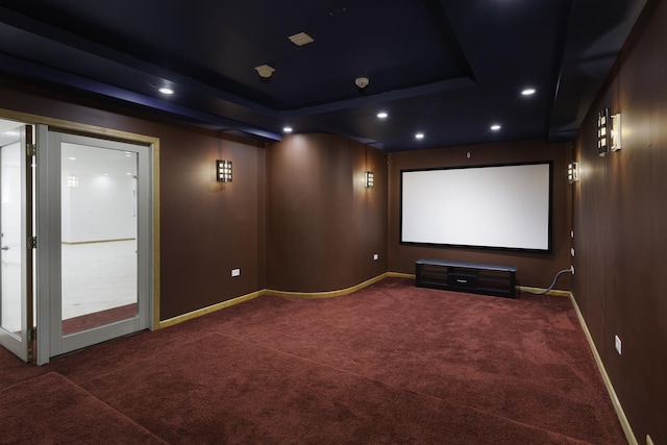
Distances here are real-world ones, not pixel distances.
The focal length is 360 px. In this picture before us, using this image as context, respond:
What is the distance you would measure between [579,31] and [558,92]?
1.28 metres

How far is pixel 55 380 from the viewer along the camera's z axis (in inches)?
114

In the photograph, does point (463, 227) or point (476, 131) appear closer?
point (476, 131)

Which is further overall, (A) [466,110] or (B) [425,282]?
(B) [425,282]

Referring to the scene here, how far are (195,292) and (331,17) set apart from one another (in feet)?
11.8

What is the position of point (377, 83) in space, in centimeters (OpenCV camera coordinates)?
(44, -139, 361)

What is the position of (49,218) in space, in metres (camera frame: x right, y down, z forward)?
(-2.59, -0.04, 3.29)

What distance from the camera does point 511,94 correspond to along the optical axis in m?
3.62

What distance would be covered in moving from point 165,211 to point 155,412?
237 cm

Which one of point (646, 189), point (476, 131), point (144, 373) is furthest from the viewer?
point (476, 131)

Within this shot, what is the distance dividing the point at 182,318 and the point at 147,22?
3.25 metres

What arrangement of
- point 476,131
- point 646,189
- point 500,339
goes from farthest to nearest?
point 476,131 > point 500,339 > point 646,189

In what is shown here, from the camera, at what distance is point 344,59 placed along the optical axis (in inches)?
122

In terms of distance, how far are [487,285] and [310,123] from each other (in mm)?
4041

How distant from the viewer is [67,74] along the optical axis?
122 inches

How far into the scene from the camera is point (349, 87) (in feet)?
12.2

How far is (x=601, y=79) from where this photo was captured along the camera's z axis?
9.52 feet

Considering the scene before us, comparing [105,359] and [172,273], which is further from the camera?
[172,273]

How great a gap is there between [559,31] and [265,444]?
3.20 metres

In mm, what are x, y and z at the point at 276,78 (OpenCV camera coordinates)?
(-554, -1403, 3523)

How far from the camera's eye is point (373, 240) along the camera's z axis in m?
6.67

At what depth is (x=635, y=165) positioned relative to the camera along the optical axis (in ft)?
6.87

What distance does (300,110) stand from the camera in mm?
4453
